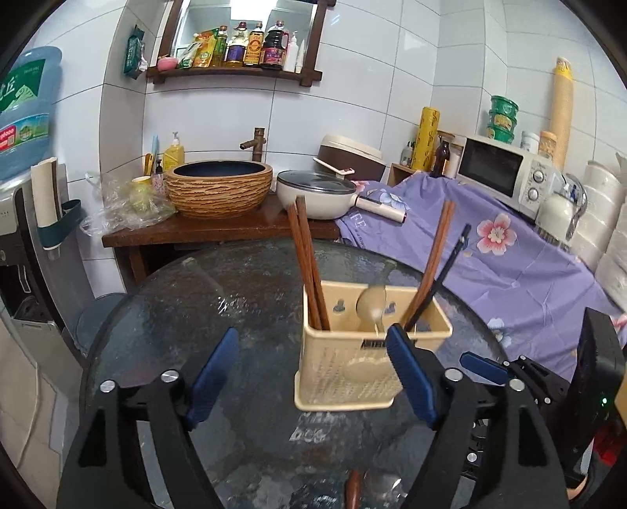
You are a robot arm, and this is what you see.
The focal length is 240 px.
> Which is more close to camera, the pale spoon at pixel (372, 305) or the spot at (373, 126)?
The pale spoon at pixel (372, 305)
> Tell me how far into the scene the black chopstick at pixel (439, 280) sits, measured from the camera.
23.8 centimeters
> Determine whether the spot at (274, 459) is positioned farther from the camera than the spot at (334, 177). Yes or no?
No
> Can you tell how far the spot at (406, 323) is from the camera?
25.4 centimeters
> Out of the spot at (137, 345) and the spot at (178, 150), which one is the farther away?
The spot at (178, 150)
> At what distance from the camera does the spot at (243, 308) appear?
41.2 centimeters
